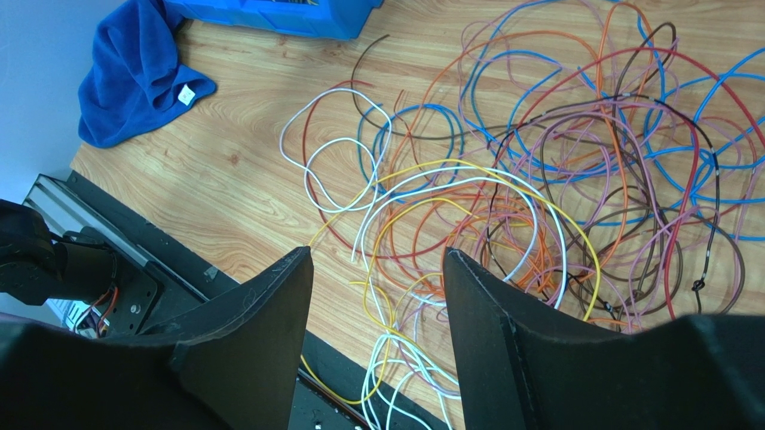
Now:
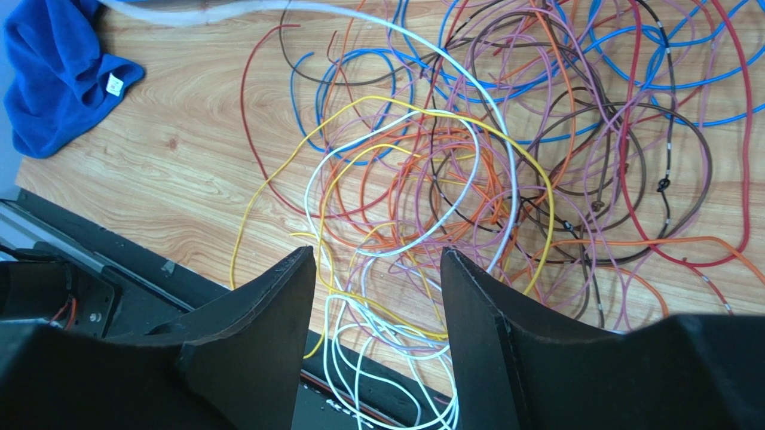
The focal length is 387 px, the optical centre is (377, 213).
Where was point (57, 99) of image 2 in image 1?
[125, 96]
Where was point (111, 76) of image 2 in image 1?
[185, 87]
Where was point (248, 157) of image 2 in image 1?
[307, 185]
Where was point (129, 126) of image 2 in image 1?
[193, 134]
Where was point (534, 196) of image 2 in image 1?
[578, 274]
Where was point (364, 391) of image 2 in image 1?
[391, 424]
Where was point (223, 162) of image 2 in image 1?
[282, 186]
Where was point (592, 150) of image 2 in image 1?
[635, 241]
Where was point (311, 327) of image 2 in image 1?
[349, 355]
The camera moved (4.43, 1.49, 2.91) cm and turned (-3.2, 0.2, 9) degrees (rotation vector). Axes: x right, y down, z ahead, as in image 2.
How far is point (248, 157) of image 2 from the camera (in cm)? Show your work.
Match in image 1: (307, 185)
Lens distortion: small
Corrected for the turn = (307, 185) rotated by (3.2, -0.2, -9) degrees = (300, 175)
Shift in x = 300 - 248 = 52 px
Pixels from centre = 300 - 377 = -77 px
Depth = (focal length * move right - pixels from centre * move ahead) / shift = (387 * 4.43 - (-77) * 2.91) / 52 = (1714.41 - (-224.07)) / 52 = 1938.48 / 52 = 37.3 cm
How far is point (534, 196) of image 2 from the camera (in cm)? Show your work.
Match in image 1: (578, 274)
Lens distortion: small
Corrected for the turn = (578, 274) rotated by (3.2, -0.2, -9) degrees = (581, 220)
Shift in x = 581 - 534 = 47 px
Pixels from centre = 581 - 377 = 204 px
Depth = (focal length * move right - pixels from centre * move ahead) / shift = (387 * 4.43 - 204 * 2.91) / 47 = (1714.41 - 593.64) / 47 = 1120.77 / 47 = 23.8 cm
